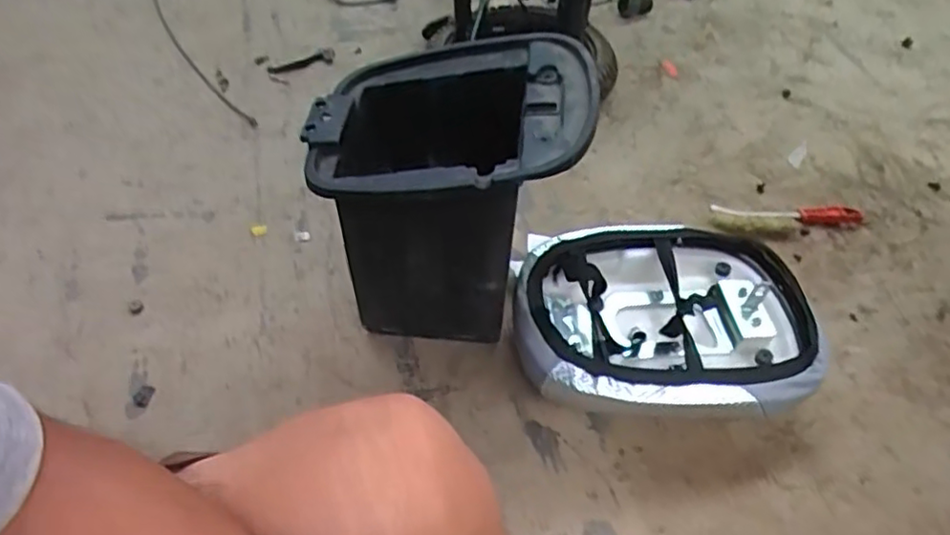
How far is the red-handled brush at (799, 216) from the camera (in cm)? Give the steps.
Edges: (711, 211), (863, 213)
True size across the view ~ 23.6 cm
Size in the image = sqrt((863 - 711)**2 + (213 - 211)**2) = 152 px
Focal length ~ 660 px
Distance from the camera = focal length * true size / size in the image = 660 * 23.6 / 152 = 102.5 cm
